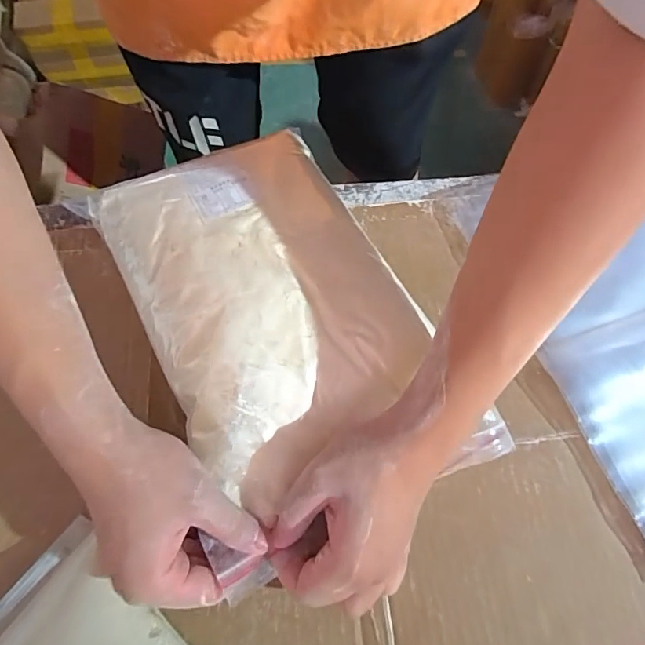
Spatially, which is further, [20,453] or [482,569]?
[20,453]

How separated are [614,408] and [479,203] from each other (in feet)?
0.71

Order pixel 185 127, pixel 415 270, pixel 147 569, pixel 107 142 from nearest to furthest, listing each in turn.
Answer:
pixel 147 569
pixel 415 270
pixel 185 127
pixel 107 142

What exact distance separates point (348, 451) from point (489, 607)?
15.0 cm

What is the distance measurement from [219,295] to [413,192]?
24.1 cm

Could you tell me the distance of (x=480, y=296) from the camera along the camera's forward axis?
0.836 feet

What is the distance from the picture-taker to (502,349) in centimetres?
24.8

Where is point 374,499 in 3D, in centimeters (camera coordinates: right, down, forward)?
(2.9, 9.8, 25.4)

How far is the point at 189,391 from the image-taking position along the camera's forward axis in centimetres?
31.4

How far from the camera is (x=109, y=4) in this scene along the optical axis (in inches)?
17.39

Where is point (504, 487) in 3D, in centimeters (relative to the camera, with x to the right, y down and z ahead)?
(13.2, 12.0, 33.0)

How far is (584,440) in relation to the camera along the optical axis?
0.34m

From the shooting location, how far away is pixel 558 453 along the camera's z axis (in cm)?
34.2

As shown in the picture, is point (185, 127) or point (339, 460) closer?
point (339, 460)

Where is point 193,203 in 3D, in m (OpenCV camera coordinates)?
(-0.097, -0.090, 0.344)

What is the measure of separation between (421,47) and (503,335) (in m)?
0.36

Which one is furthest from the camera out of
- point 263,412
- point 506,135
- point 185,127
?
point 506,135

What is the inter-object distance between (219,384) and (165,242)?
0.12m

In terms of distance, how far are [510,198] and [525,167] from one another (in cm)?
1.8

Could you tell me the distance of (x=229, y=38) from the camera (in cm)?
44.9

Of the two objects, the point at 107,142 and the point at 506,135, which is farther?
the point at 506,135

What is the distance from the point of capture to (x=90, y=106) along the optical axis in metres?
0.73

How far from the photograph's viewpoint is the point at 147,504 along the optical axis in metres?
0.25
